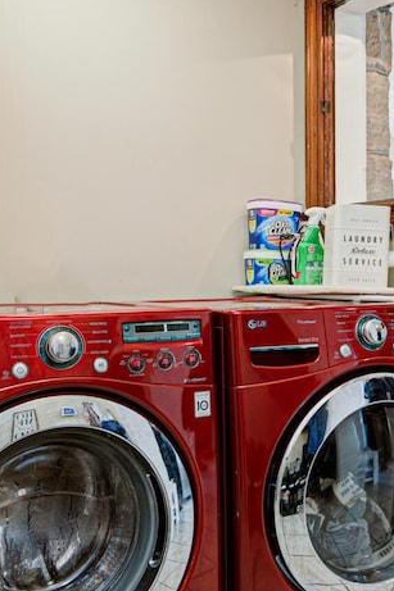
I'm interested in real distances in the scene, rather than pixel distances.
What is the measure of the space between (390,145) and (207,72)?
0.68m

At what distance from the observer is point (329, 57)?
106 inches

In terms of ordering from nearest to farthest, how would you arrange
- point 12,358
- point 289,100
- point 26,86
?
point 12,358 → point 26,86 → point 289,100

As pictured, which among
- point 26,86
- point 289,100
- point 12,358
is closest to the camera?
point 12,358

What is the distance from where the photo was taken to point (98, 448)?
1.53 metres

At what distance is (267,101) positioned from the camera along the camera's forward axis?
2.70 meters

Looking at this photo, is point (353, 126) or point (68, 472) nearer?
point (68, 472)

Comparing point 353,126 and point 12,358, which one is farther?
point 353,126

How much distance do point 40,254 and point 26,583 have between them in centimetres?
109

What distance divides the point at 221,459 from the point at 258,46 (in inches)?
64.0

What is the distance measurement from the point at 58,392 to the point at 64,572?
39 cm

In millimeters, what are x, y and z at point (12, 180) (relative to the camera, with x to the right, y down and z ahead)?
(-555, -350, 2306)

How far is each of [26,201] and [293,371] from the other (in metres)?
1.07

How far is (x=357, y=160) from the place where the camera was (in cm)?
260

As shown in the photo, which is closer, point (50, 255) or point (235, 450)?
point (235, 450)

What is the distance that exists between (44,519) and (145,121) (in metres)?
1.41

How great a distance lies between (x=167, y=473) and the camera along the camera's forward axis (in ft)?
5.12

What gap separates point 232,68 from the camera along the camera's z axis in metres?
2.63

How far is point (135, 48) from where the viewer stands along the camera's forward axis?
2.46 metres

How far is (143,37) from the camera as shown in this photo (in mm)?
2470

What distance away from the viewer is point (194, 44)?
8.40 ft

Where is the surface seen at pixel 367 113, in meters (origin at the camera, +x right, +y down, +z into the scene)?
(0.59, -0.63, 2.56)

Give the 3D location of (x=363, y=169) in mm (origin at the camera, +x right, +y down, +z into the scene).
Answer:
(583, -439, 2567)
